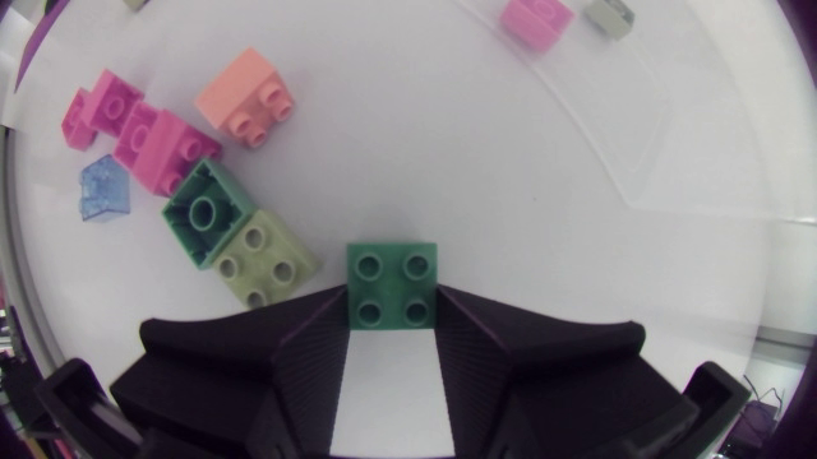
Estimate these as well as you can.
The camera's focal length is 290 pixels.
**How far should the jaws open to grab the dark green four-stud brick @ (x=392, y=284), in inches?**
Approximately 1.2 in

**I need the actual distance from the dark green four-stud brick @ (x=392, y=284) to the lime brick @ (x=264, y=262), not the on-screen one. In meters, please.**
Approximately 0.046 m

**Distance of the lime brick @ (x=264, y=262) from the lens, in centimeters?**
Approximately 9.6 cm

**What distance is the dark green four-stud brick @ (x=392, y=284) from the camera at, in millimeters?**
Approximately 98 mm

